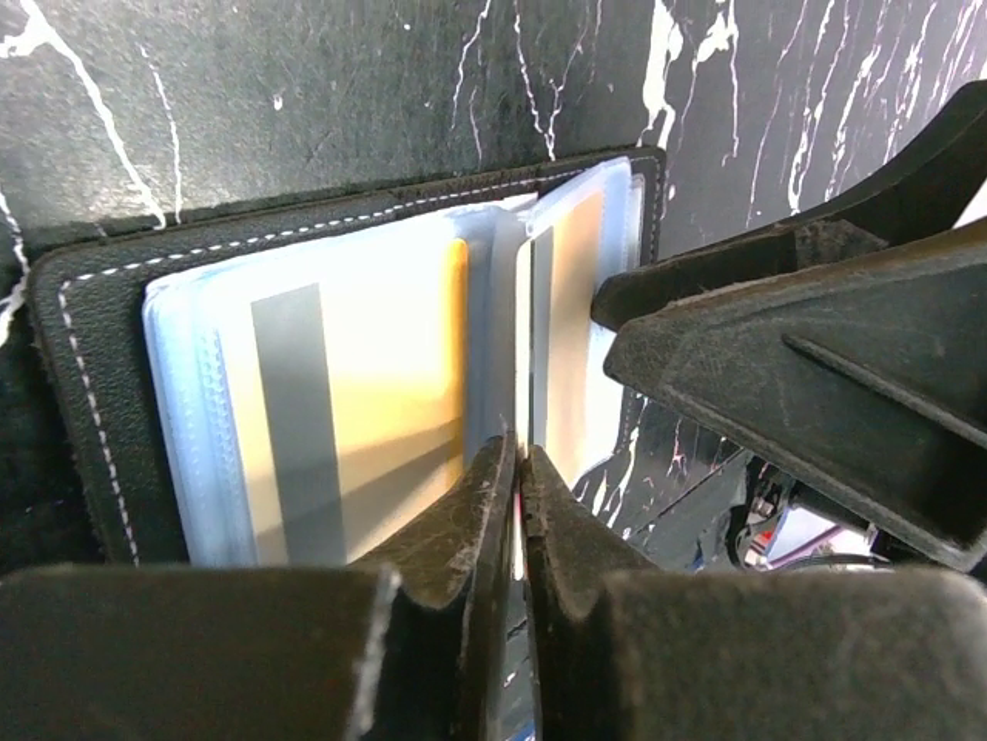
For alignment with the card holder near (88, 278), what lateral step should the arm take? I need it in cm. left 5.4 cm
